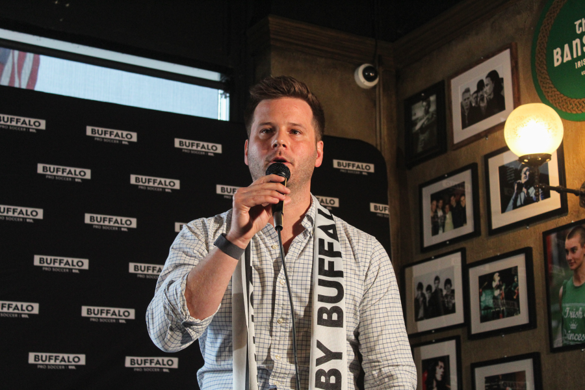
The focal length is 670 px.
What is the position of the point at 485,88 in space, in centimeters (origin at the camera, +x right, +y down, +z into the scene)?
(122, -67, 427)

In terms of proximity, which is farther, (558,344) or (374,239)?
(558,344)

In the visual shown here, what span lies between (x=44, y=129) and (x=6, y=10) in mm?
996

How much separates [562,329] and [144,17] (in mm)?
3418

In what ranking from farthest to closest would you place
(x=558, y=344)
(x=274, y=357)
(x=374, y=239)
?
(x=558, y=344) > (x=374, y=239) > (x=274, y=357)

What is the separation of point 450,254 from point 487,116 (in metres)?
0.91

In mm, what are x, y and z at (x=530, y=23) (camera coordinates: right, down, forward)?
(1422, -1023, 4016)

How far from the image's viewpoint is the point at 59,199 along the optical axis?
3895 millimetres

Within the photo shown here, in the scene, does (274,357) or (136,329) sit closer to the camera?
(274,357)

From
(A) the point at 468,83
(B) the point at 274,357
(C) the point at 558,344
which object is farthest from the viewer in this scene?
(A) the point at 468,83

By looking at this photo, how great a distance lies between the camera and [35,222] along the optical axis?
3.80 metres

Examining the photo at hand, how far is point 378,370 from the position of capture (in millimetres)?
1995

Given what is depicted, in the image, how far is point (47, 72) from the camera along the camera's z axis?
14.7 feet

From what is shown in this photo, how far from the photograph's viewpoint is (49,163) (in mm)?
3928

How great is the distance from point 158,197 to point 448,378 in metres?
2.13

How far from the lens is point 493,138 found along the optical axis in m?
4.14

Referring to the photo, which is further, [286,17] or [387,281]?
[286,17]

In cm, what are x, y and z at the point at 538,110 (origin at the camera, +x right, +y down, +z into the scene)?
(123, -42, 335)

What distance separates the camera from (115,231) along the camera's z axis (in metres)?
3.98

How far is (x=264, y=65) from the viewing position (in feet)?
16.4

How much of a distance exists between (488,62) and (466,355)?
6.05 ft

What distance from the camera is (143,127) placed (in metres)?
4.23

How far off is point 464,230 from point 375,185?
2.58 ft
